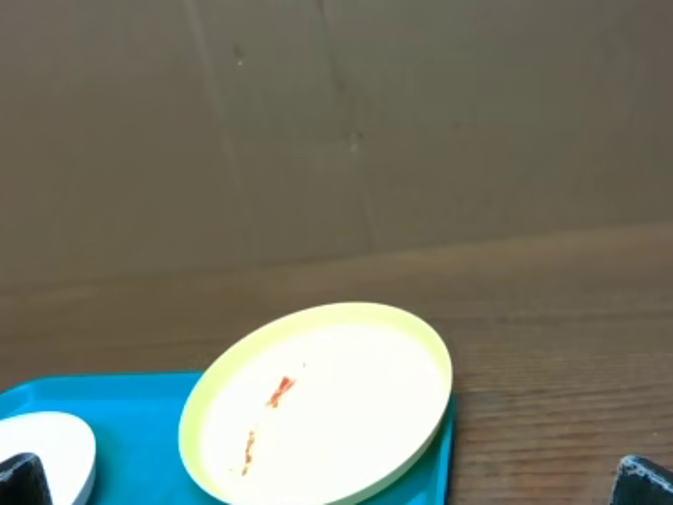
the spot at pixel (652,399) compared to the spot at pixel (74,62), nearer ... The spot at pixel (652,399).
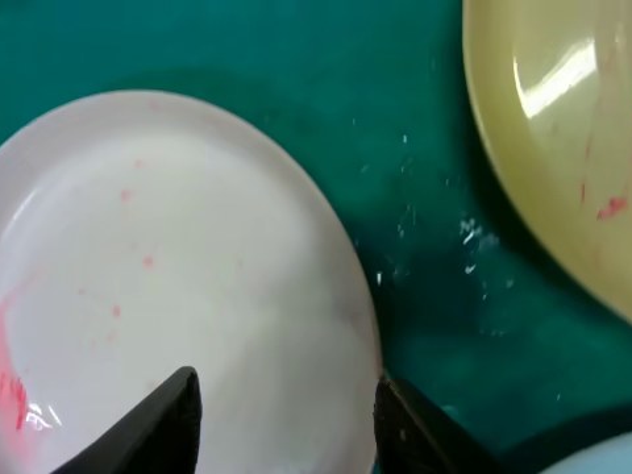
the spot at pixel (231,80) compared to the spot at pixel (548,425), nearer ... The spot at pixel (548,425).
